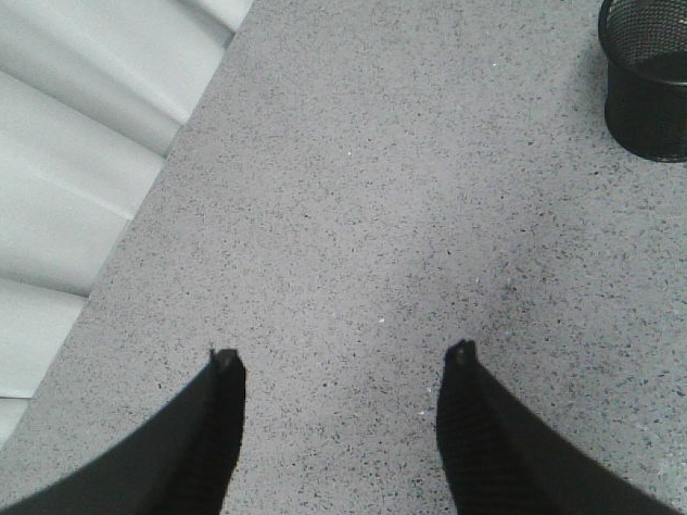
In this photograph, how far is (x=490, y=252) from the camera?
0.38 metres

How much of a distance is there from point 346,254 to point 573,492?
36.0cm

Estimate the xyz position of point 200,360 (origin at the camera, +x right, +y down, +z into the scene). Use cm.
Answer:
(-11.9, 8.5, 45.1)

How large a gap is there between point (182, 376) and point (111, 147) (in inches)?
8.47

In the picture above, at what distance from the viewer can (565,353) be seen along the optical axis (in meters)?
0.34

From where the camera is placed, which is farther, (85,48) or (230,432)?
(85,48)

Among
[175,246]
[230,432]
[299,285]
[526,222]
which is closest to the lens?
[230,432]

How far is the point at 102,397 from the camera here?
18.93 inches

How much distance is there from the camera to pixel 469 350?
363 mm

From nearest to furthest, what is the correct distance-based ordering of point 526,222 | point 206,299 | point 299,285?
point 526,222 → point 299,285 → point 206,299

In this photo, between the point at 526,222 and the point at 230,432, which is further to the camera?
the point at 526,222

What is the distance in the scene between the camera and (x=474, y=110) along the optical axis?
41.8cm

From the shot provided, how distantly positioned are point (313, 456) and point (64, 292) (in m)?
0.30

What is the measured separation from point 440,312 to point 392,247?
64 mm

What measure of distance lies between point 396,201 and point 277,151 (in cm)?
13.3

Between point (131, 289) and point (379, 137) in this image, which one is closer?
point (379, 137)

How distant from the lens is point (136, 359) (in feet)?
1.57

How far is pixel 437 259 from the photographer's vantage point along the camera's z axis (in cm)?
39.3

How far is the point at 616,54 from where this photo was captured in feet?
0.97

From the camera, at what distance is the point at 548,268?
360 mm

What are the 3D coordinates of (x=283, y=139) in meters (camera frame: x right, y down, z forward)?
(-0.055, -0.108, 0.488)

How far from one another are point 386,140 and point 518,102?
0.11 m

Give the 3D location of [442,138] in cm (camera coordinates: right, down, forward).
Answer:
(7.8, -9.4, 42.2)
